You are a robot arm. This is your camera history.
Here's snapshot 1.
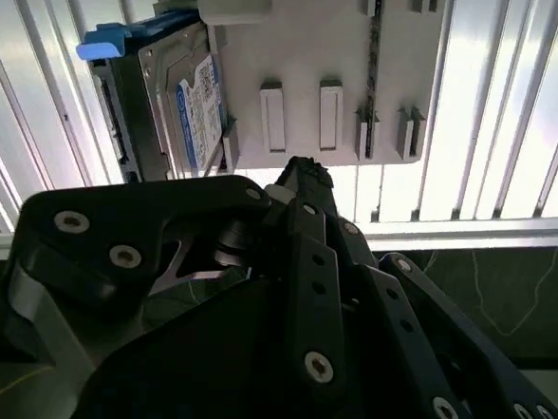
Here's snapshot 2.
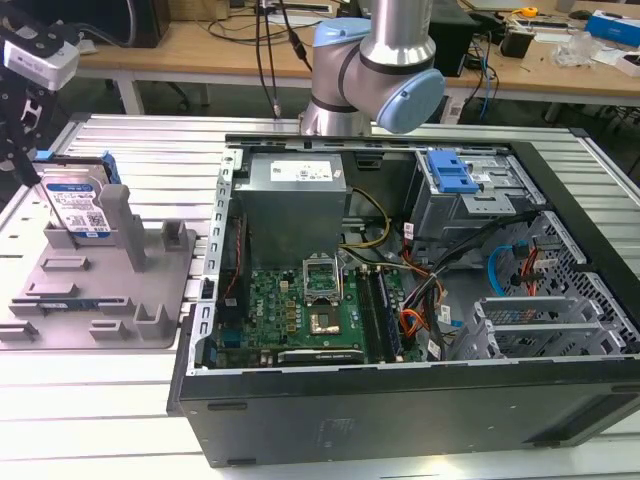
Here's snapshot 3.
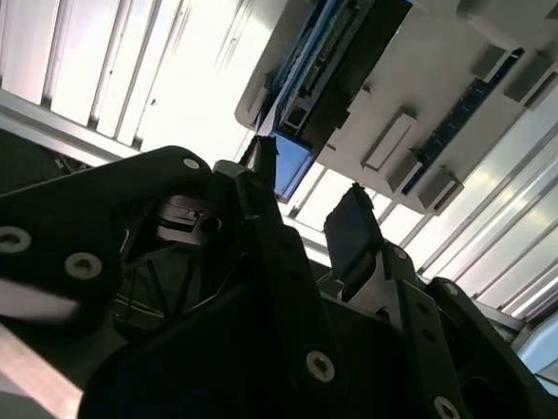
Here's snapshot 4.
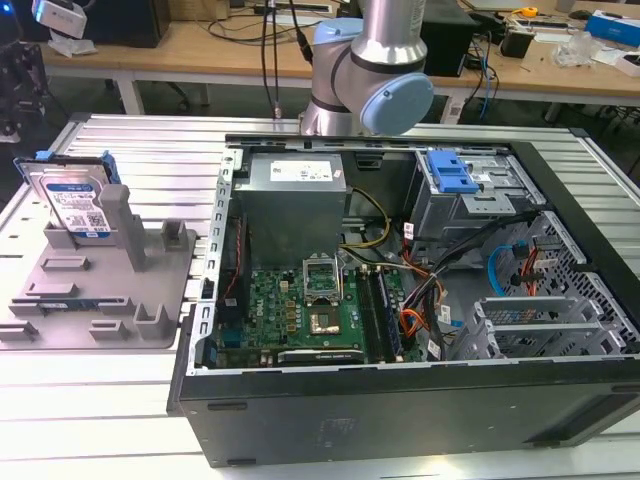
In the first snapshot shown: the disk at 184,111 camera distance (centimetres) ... 20.3
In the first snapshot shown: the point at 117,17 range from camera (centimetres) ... 28.4
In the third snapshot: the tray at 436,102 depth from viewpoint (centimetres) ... 30.3
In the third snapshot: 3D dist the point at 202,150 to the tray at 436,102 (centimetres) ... 20.3
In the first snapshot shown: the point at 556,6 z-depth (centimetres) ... 26.9
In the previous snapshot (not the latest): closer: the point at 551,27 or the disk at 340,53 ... disk at 340,53
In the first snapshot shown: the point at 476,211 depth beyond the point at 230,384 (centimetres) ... 30.4
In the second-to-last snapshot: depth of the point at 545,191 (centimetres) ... 35.5
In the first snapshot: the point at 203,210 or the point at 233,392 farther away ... point at 203,210
